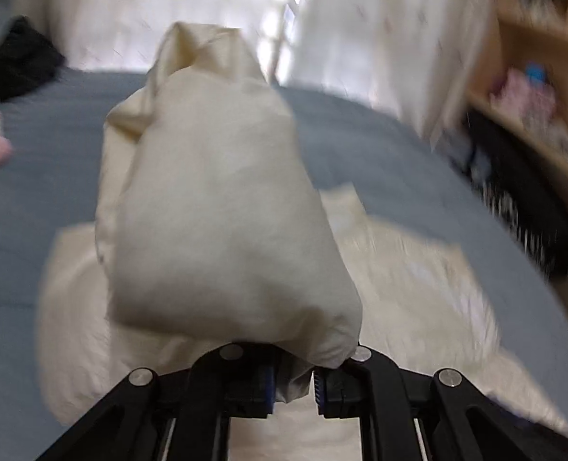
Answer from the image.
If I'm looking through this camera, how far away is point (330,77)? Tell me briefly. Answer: Along the camera's viewing axis, point (330,77) is 114.7 centimeters out.
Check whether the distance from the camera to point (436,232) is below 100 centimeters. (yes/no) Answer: Yes.
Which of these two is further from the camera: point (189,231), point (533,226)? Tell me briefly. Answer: For point (189,231) versus point (533,226), the deeper object is point (533,226).
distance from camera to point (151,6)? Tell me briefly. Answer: From the viewpoint of this photo, point (151,6) is 81.0 centimeters away.
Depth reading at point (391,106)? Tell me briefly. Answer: Looking through the camera, point (391,106) is about 122.6 centimeters away.
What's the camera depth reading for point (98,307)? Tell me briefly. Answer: The camera sees point (98,307) at a depth of 22.5 centimeters.
